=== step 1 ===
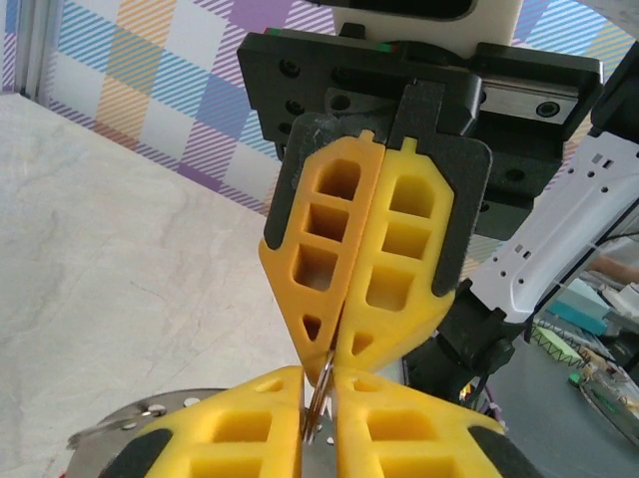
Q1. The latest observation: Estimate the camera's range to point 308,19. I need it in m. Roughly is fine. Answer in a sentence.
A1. Point 308,19 is at a depth of 0.63 metres.

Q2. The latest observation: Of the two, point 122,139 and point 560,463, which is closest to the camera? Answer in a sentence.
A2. When point 122,139 and point 560,463 are compared by distance to the camera, the closer is point 560,463.

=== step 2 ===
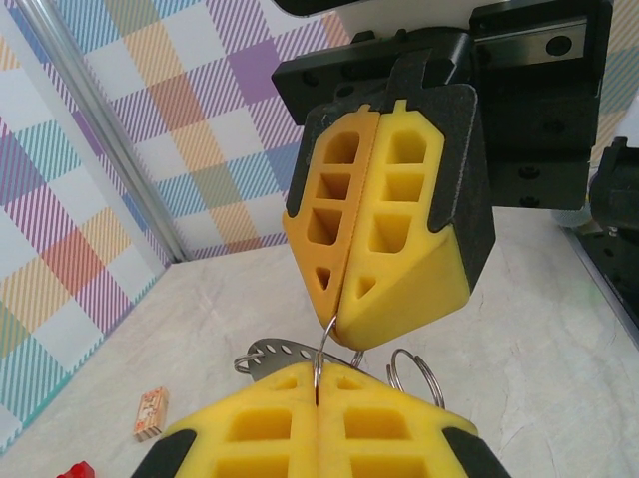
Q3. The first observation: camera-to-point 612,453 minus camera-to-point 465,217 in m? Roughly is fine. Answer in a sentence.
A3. Measured from the camera, point 612,453 sits behind point 465,217 by 0.47 metres.

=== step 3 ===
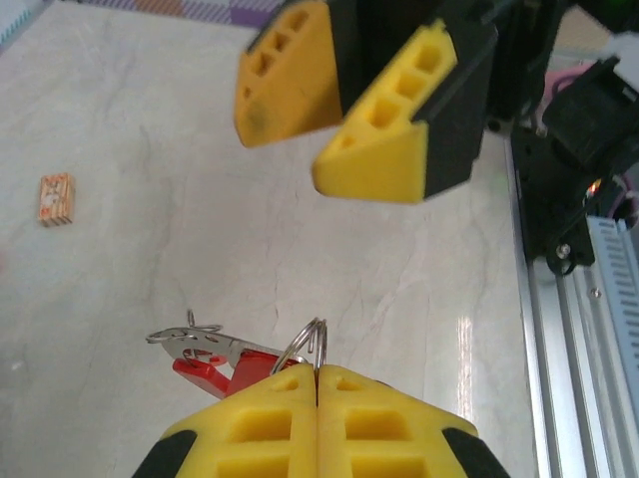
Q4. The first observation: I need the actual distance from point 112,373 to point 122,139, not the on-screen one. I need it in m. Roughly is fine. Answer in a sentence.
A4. The vector from point 112,373 to point 122,139 has a length of 0.56 metres.

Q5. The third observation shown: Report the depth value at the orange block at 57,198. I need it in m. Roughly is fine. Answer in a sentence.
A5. From where the picture was taken, the orange block at 57,198 is about 0.41 metres away.

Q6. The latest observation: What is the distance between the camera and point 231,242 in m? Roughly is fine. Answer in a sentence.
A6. Point 231,242 lies at roughly 0.41 metres from the camera.

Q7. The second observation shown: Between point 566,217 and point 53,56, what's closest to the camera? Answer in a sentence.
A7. Comparing how far point 566,217 and point 53,56 are from the camera, the nearer is point 566,217.

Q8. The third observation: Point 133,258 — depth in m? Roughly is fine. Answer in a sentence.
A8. Relative to the camera, point 133,258 sits at a depth of 0.40 metres.

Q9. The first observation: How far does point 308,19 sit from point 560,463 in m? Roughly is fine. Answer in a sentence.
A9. The 3D distance between point 560,463 and point 308,19 comes to 0.73 metres.

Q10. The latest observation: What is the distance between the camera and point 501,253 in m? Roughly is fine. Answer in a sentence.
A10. Point 501,253 is at a depth of 0.42 metres.

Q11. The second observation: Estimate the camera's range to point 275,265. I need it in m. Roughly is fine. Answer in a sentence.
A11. Point 275,265 sits 0.69 metres from the camera.

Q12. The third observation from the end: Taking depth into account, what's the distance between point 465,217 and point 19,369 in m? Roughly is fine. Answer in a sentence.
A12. Between point 465,217 and point 19,369, the distance is 0.34 metres.

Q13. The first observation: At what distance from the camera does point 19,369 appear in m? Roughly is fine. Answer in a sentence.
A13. The camera is separated from point 19,369 by 0.29 metres.

